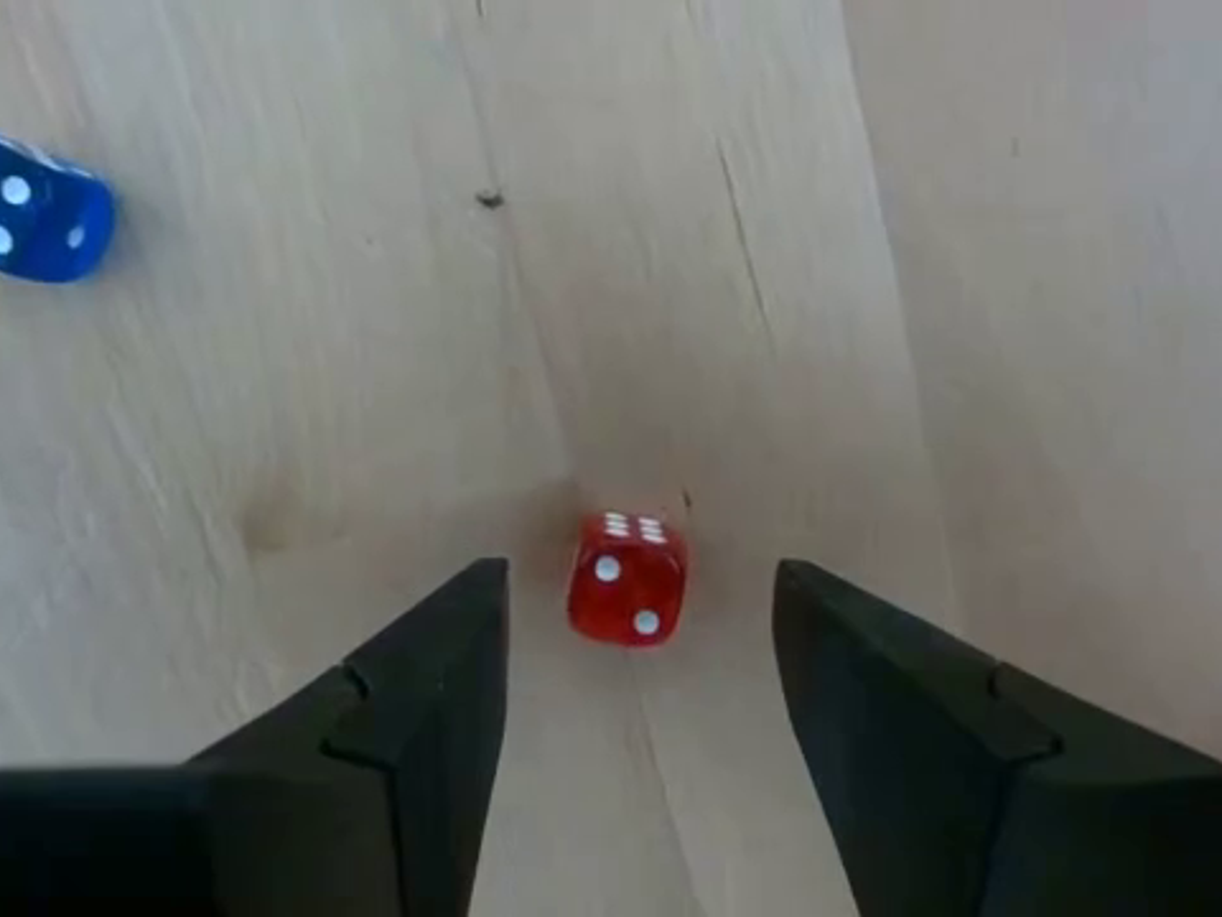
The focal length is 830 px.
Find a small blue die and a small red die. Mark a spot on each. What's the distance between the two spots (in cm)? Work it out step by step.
Small blue die: at (19, 207), depth ≈ 9.4 cm
Small red die: at (630, 579), depth ≈ 10.3 cm
Gap in the image plane ≈ 8.3 cm
Depth gap = 10.3 − 9.4 = 0.9 cm
Straight-line distance = √(gap in the image plane² + depth gap²) = √(8.3² + 0.9²) = 8.3 cm
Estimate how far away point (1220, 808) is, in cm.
4.3
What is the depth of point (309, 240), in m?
0.101
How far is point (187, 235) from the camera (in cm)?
10.1
